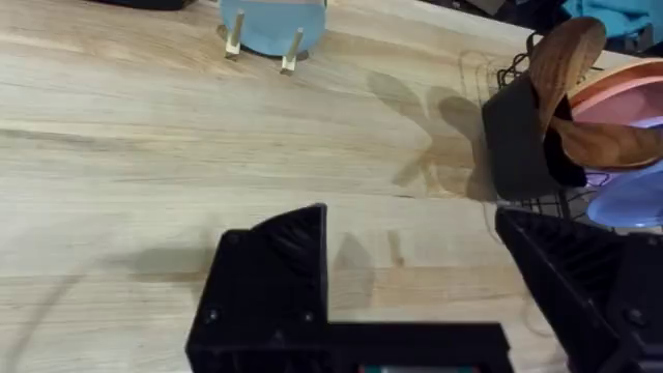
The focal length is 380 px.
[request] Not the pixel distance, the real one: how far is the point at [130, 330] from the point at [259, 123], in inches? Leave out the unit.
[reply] 10.0
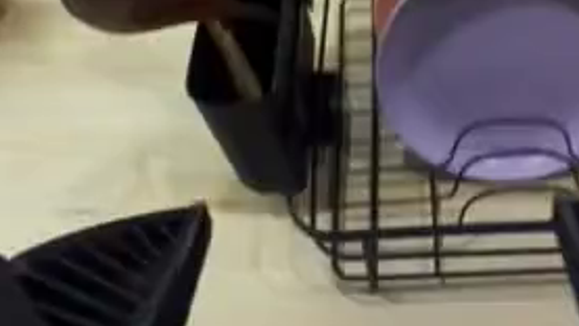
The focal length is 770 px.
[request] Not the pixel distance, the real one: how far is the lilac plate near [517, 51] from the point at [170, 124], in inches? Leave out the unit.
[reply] 10.6
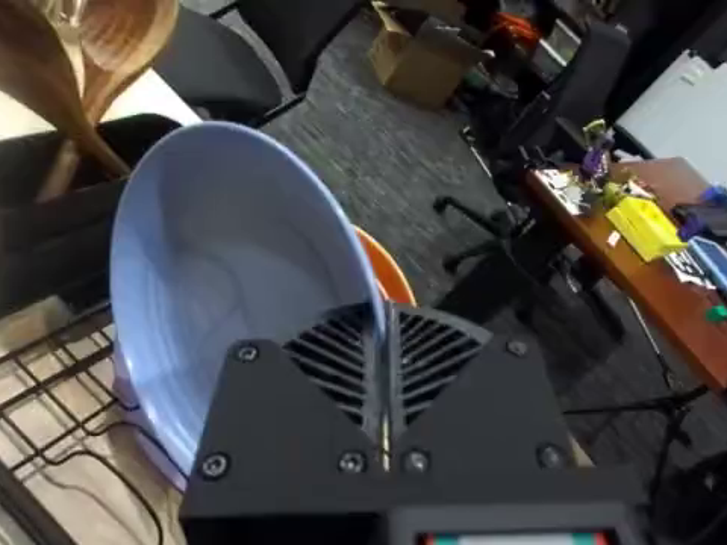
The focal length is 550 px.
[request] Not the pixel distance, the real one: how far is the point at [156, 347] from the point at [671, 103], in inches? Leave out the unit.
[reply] 127.3
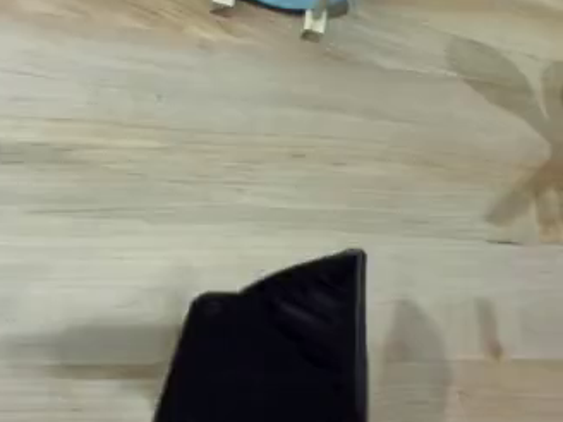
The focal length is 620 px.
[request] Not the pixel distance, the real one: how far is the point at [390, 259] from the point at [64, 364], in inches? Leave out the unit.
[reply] 8.8
